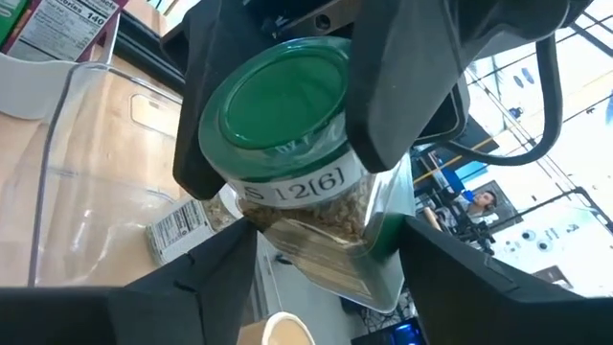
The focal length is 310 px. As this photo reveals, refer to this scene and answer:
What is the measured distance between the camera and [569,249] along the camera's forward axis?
244.0 centimetres

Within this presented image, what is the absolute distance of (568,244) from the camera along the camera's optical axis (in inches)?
96.53

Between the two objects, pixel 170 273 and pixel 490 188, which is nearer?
pixel 170 273

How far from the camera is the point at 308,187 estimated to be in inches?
2.56

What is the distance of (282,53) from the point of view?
0.08 metres

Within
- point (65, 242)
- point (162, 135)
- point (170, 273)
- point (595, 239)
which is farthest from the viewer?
point (595, 239)

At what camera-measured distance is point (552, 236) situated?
2518mm

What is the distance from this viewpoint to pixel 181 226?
0.26 meters

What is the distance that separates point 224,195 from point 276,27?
5.62 inches

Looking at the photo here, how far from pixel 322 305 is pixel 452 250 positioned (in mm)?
2087

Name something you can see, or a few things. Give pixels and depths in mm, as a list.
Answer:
- green lid (283, 101): 70 mm

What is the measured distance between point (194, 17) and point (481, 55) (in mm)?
95

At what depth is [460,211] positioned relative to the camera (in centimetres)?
268.5

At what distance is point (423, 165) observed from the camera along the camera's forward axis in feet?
8.62

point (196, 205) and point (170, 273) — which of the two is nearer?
point (170, 273)

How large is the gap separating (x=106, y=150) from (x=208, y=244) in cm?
27.4

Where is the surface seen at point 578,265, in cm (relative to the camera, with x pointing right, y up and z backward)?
(212.8, -70.9, -238.4)

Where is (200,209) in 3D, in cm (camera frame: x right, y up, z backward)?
(-8.1, -2.8, -24.5)
